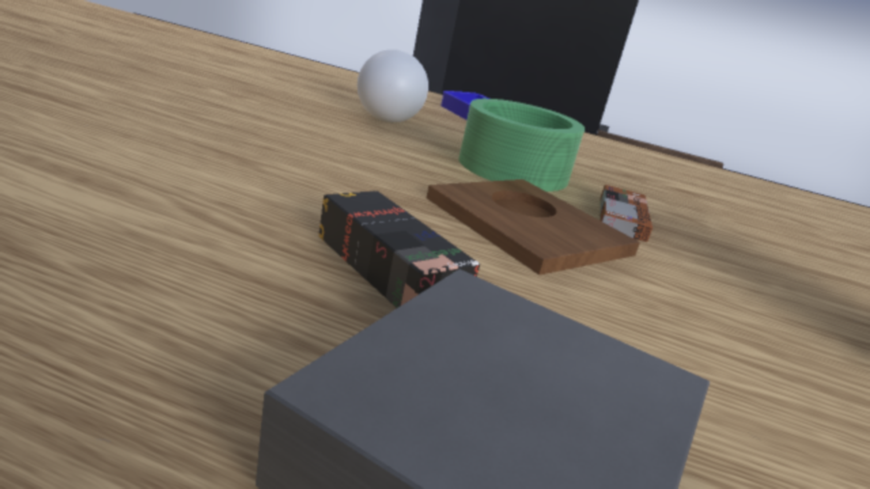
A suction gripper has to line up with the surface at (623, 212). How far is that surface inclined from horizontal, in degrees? 1
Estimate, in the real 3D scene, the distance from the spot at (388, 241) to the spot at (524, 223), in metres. 0.125
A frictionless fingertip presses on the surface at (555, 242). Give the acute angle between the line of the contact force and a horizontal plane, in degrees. 90
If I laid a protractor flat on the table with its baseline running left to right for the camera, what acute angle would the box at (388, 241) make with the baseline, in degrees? 53
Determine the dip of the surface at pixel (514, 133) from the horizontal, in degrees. 90
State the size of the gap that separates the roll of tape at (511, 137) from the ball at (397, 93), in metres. 0.062
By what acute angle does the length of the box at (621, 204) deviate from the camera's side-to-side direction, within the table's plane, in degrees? 75
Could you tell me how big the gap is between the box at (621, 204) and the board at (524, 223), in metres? 0.009
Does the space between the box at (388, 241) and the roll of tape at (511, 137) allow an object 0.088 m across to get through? Yep
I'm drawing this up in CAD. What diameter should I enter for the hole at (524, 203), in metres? 0.045
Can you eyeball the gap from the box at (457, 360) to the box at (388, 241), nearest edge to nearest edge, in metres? 0.015
